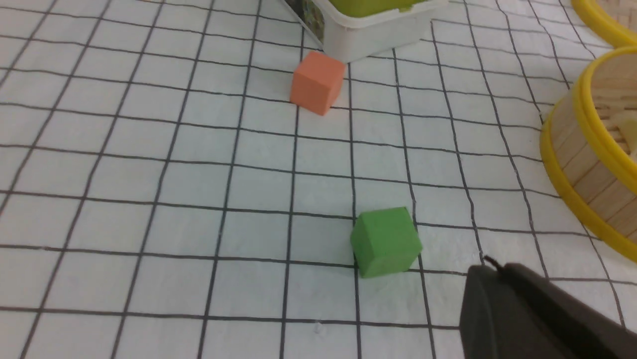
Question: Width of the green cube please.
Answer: ~47 millimeters.

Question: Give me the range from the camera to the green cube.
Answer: ~290 millimeters.

